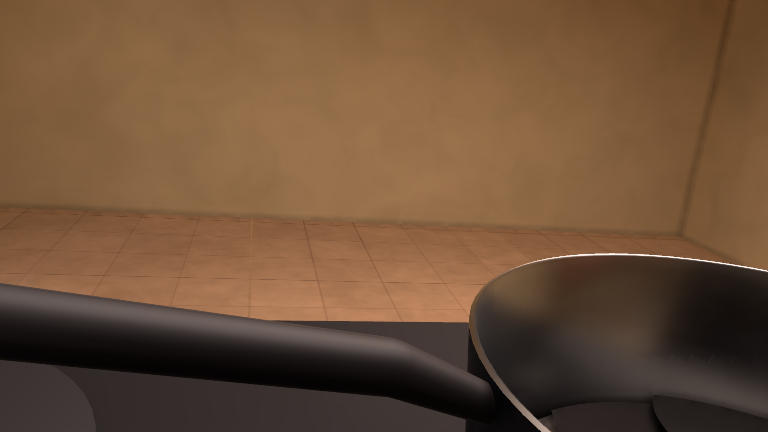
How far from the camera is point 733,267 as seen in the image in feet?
1.240

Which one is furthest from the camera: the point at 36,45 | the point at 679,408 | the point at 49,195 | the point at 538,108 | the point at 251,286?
the point at 538,108

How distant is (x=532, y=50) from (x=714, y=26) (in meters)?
1.285

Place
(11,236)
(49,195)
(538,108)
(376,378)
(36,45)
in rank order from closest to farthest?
(376,378)
(11,236)
(36,45)
(49,195)
(538,108)

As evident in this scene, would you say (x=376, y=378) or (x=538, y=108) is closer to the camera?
(x=376, y=378)

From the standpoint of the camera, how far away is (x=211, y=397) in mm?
369

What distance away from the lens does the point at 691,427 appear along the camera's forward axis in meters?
0.362

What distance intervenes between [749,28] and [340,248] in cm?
295.2

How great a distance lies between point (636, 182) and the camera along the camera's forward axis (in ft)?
14.531

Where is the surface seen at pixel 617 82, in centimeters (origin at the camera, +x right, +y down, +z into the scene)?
(154.4, -88.3, 420.0)

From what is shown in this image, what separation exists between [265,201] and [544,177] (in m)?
1.859

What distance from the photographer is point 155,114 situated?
3.713 meters

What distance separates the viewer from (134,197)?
12.527 ft

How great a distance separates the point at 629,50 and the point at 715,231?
1340mm

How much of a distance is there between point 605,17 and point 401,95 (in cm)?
141.2

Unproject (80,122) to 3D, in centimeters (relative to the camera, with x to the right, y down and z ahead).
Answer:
(-174.3, -53.7, 364.8)

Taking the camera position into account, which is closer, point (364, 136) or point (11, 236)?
point (11, 236)

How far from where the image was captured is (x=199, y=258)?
3.194m

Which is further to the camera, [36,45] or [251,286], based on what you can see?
[36,45]

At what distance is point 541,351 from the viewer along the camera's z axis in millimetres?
362

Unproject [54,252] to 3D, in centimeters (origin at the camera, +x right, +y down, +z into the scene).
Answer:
(-159.6, 17.7, 307.7)

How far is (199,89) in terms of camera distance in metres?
3.721

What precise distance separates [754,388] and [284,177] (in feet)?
12.100
